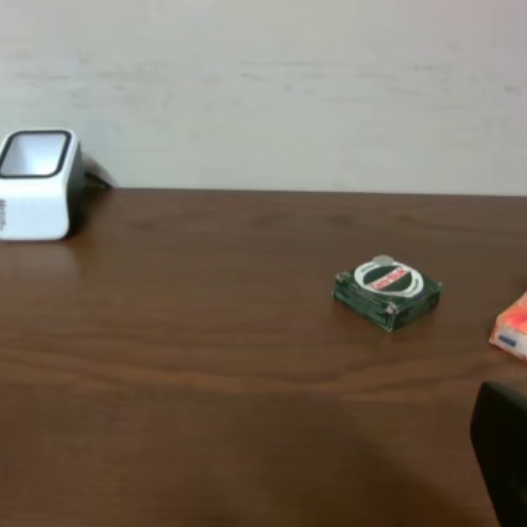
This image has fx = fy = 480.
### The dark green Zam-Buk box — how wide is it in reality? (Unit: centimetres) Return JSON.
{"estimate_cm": 7.5}

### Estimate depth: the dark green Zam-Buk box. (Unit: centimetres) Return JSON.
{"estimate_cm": 38.4}

